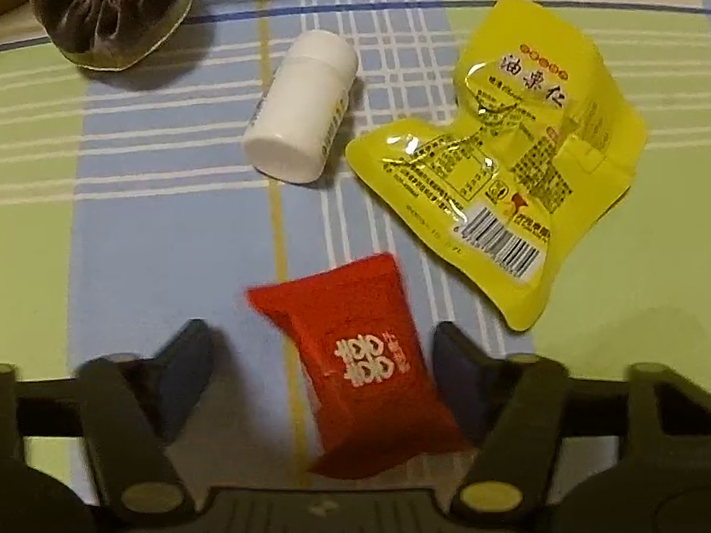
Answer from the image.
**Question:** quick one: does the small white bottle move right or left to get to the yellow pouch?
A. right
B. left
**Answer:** A. right

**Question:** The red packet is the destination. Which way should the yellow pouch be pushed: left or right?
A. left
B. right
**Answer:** A. left

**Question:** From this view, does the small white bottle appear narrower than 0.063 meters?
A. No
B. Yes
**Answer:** B. Yes

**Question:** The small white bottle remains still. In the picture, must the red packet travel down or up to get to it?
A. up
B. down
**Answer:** A. up

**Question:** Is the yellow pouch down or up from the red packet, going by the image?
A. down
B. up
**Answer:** B. up

